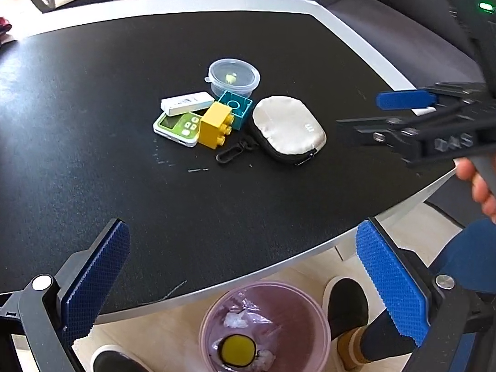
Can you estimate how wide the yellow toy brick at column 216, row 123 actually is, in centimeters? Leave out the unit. 2.9
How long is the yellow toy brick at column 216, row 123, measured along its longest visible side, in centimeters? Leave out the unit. 4.3
